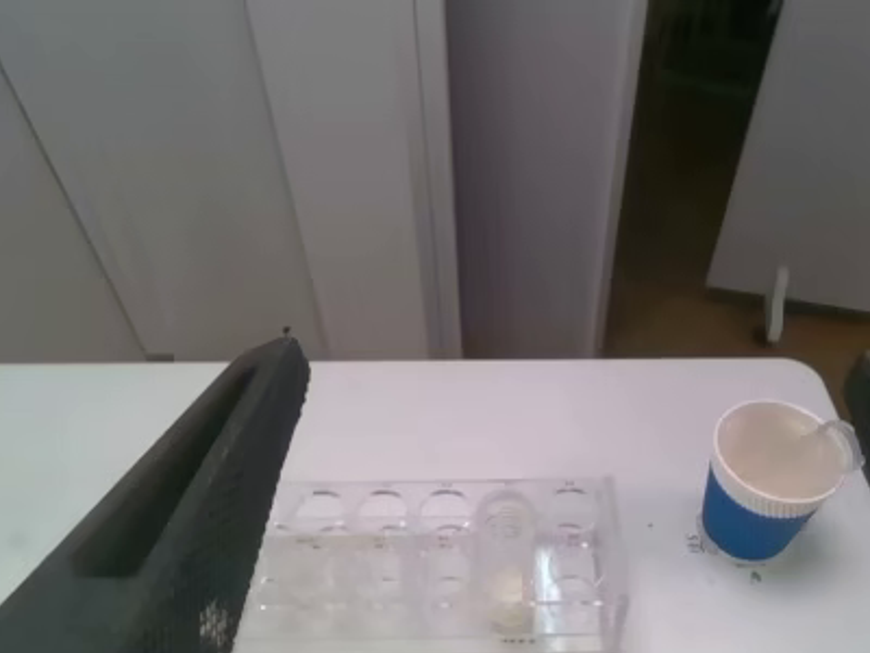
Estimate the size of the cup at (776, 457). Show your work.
Real size ≈ 9.9 cm
Edges: (706, 534), (815, 415)
Size in the image = √((815 - 706)² + (534 - 415)²) = 161 px
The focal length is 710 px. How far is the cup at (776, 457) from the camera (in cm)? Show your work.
Depth = focal length × real size / size in the image = 710 × 9.9 / 161 = 43.7 cm
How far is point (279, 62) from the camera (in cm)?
104.6
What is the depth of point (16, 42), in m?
1.048
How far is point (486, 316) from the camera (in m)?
1.474
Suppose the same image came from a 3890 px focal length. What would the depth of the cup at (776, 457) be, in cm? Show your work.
Depth = focal length × real size / size in the image = 3890 × 9.9 / 161 = 239.2 cm
